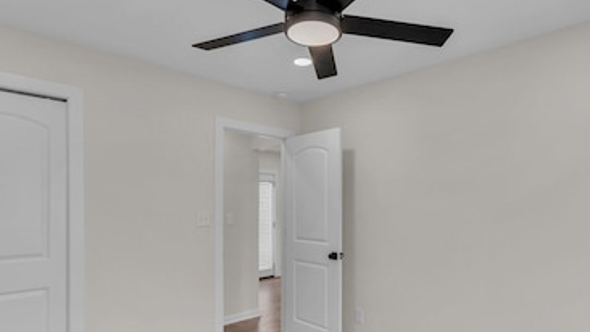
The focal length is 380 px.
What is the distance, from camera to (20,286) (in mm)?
2377

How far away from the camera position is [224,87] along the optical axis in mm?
3430

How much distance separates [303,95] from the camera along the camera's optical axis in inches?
149

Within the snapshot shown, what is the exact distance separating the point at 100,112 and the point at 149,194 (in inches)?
25.2

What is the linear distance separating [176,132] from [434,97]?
6.58ft

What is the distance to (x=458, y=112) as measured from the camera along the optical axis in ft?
9.15

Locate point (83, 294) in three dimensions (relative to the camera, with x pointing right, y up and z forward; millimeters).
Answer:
(-1374, -851, 2543)

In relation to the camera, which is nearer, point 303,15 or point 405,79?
point 303,15

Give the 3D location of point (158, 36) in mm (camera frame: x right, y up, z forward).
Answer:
(-834, 790, 2561)

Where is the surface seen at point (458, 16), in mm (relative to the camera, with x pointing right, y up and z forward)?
(940, 835, 2222)

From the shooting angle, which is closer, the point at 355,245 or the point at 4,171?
the point at 4,171

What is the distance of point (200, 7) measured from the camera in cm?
218

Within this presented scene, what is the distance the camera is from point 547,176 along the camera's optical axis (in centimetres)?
230

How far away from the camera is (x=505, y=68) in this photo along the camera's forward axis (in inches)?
101

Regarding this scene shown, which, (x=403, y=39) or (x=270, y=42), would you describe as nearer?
(x=403, y=39)

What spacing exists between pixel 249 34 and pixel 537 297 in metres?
2.28

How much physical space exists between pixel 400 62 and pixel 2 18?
2.49 metres

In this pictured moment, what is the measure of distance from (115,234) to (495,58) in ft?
9.47

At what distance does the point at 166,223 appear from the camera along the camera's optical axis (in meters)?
2.98

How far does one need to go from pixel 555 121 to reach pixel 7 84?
10.8 feet

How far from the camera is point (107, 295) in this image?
264 centimetres

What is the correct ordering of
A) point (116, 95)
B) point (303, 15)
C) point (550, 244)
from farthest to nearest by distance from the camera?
point (116, 95) > point (550, 244) > point (303, 15)

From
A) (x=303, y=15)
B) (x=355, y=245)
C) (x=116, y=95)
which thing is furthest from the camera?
(x=355, y=245)
